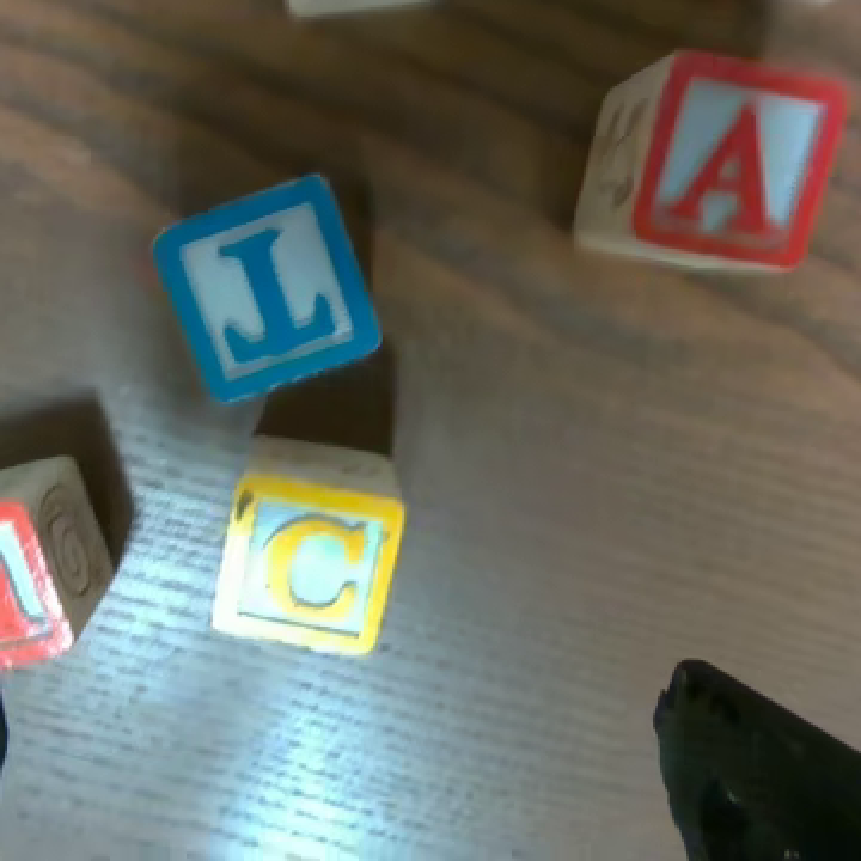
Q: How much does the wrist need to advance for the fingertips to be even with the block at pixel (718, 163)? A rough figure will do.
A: 6 centimeters
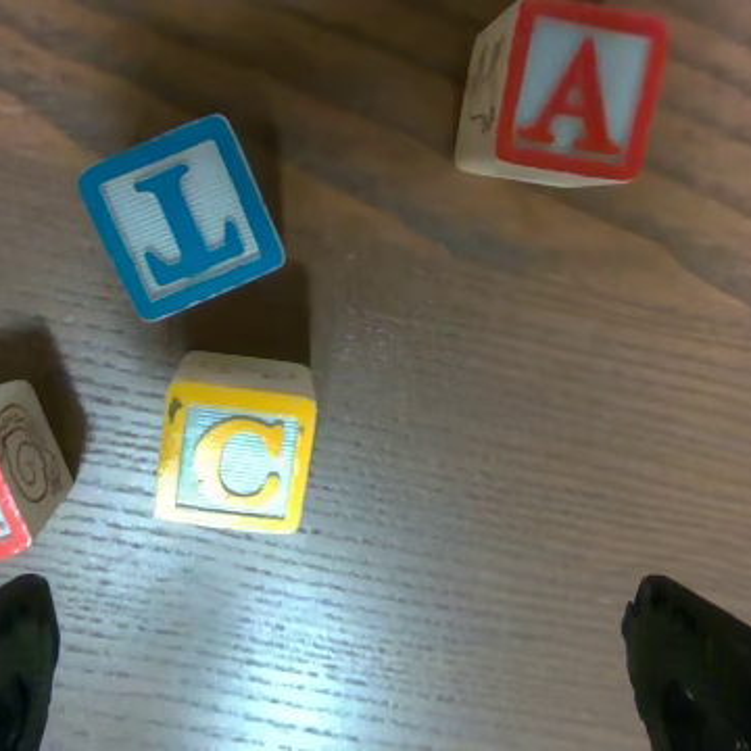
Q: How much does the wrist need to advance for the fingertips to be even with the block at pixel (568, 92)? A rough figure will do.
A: 6 centimeters
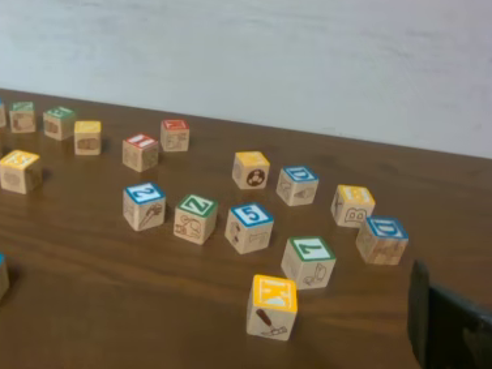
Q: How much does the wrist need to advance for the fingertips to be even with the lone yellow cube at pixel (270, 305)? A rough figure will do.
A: 15 centimeters
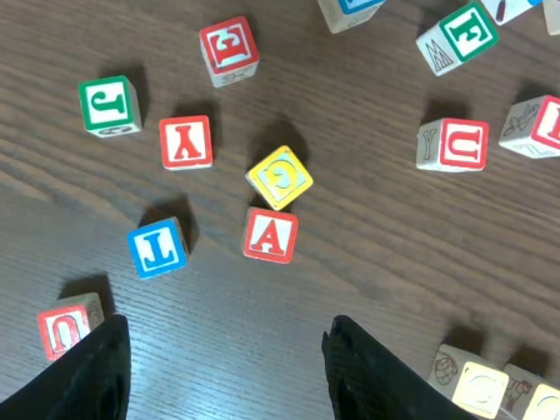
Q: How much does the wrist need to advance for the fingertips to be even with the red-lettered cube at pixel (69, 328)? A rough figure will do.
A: 12 centimeters
